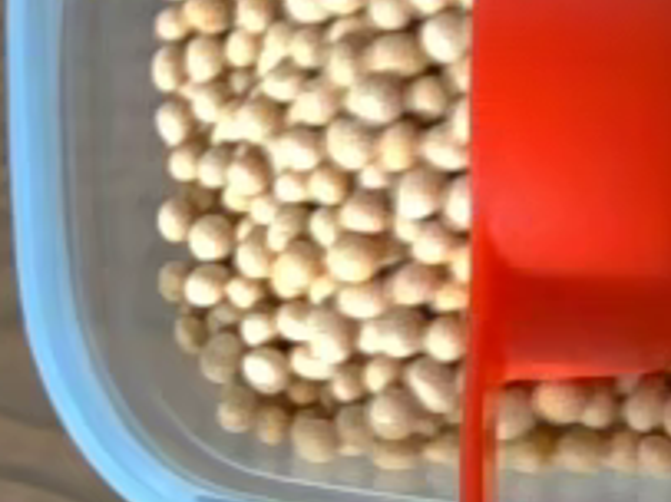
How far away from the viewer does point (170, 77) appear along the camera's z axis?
16.7cm

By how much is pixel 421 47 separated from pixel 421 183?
1.9cm

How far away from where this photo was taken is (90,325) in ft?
0.520

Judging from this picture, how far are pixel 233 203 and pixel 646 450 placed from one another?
0.236ft

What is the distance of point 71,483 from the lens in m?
0.255

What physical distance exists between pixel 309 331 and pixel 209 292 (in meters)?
0.017

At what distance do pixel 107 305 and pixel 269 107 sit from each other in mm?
37

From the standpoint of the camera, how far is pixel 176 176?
16.8cm

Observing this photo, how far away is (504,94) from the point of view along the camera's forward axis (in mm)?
104

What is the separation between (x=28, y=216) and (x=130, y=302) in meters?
0.018

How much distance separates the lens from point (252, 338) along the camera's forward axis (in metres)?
0.161

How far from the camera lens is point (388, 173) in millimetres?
154

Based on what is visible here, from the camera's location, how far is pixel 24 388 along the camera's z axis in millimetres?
262

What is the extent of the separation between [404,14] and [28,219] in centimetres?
6.0

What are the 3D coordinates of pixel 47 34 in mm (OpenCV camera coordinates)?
(-39, -30, 161)

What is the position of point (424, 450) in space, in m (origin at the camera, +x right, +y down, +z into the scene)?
(0.013, 0.028, 0.146)

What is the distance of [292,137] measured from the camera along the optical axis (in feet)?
0.526

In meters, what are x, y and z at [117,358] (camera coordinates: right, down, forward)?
(-0.031, 0.016, 0.158)
